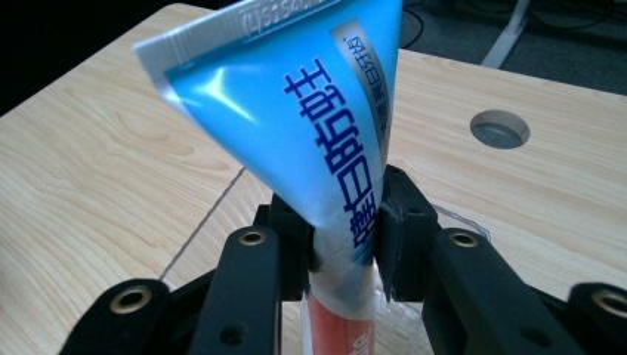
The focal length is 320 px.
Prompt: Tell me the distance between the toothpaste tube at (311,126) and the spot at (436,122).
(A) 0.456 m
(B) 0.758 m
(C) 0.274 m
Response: C

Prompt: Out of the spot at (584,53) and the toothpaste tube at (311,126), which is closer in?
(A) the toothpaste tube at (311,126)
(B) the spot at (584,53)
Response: A

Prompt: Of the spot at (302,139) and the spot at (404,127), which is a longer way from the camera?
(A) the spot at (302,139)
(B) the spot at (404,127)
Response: B

